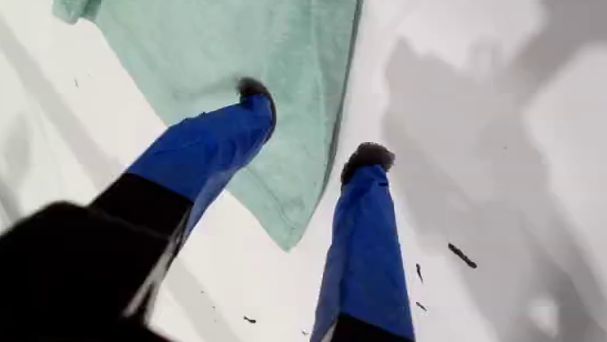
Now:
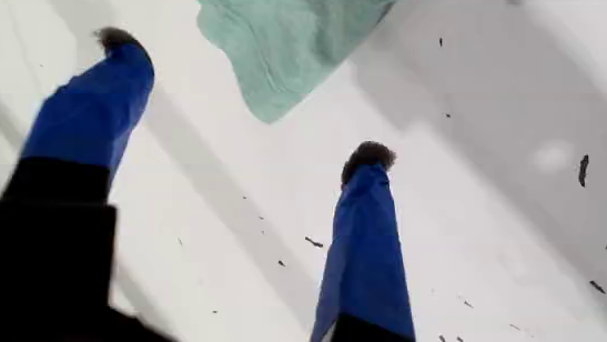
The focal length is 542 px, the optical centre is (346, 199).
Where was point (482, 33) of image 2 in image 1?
[317, 114]
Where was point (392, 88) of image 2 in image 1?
[274, 160]
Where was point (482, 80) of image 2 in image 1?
[323, 144]
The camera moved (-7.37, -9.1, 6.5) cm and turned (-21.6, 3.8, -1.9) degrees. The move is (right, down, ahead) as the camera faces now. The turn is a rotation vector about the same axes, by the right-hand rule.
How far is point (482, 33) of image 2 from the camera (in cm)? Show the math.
Match in image 1: (317, 114)
Lens distortion: small
Without the rotation = (317, 114) rotated by (21.6, -3.8, 1.9) degrees = (280, -124)
Disparity in x = 280 - 482 = -202 px
Pixels from centre = 280 - 346 = -66 px
Depth = (focal length * move right - pixels from centre * move ahead) / disparity = (542 * (-7.37) - (-66) * 6.5) / (-202) = (-3994.54 - (-429)) / (-202) = -3565.54 / (-202) = 17.7 cm
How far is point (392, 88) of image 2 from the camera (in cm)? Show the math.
Match in image 1: (274, 160)
Lens distortion: small
Without the rotation = (274, 160) rotated by (21.6, -3.8, 1.9) degrees = (232, -67)
Disparity in x = 232 - 392 = -160 px
Pixels from centre = 232 - 346 = -114 px
Depth = (focal length * move right - pixels from centre * move ahead) / disparity = (542 * (-7.37) - (-114) * 6.5) / (-160) = (-3994.54 - (-741)) / (-160) = -3253.54 / (-160) = 20.3 cm
